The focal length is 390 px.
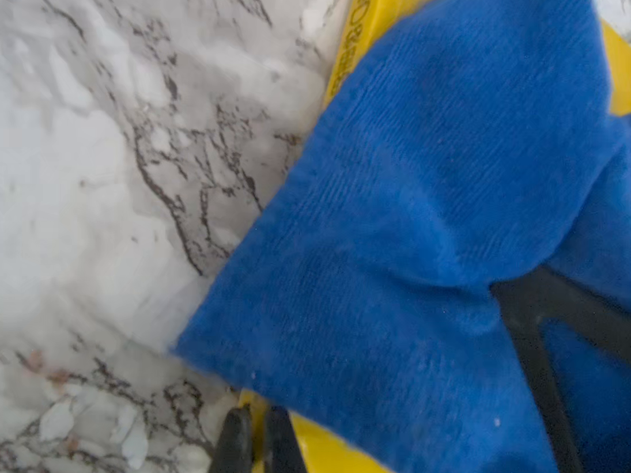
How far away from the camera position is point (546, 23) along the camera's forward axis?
10.2 cm

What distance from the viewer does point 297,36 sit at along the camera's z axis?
0.112 meters

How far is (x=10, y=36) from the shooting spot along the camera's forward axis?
0.069 meters

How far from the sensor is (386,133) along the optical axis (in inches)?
3.74

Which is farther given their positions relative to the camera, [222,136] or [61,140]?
[222,136]

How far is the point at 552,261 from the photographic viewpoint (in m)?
0.113

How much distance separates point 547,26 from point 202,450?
5.18 inches

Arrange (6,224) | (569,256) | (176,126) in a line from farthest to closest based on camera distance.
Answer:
1. (569,256)
2. (176,126)
3. (6,224)

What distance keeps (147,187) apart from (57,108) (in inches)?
1.01

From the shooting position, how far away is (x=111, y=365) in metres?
0.087

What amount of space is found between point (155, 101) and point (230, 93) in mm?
21

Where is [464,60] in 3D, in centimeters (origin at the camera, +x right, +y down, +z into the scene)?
(3.5, -4.1, 10.0)

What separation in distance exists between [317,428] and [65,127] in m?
0.089

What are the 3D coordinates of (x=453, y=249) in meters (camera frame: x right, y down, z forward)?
(0.032, 0.002, 0.101)

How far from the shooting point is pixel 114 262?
8.5 centimetres

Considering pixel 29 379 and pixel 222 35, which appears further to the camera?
pixel 222 35

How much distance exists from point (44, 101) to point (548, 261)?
0.419 feet

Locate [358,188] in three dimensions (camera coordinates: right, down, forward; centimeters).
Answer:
(0.9, -1.1, 9.2)

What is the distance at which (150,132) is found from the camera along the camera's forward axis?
0.088m

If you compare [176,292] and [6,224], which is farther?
[176,292]

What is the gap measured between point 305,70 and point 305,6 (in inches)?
0.72

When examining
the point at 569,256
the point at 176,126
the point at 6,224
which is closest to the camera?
the point at 6,224

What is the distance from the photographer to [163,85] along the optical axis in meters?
0.089
